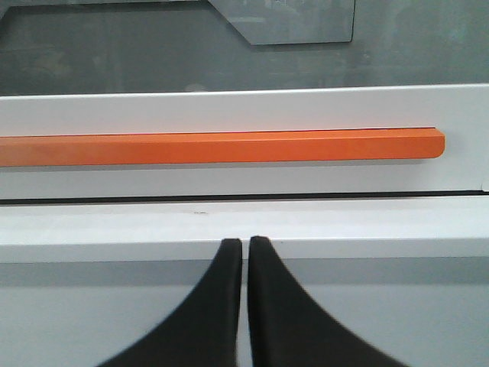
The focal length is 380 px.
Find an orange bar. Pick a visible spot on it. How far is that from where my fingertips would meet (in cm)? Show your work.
Where the fingertips would meet: pixel (247, 266), depth ≈ 12.0 cm
Orange bar: pixel (372, 143), depth ≈ 33.7 cm
Ahead = object depth − fingertip depth = 33.7 − 12.0 = 21.7 cm
Right of the fingertips ≈ 11.1 cm
Down from the fingertips ≈ -5.6 cm
Straight-line distance = √(ahead² + right² + down²) = √(21.7² + 11.1² + (-5.6)²) = 25.0 cm
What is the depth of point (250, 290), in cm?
11.1
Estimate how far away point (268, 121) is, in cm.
35.2
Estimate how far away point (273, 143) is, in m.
0.339
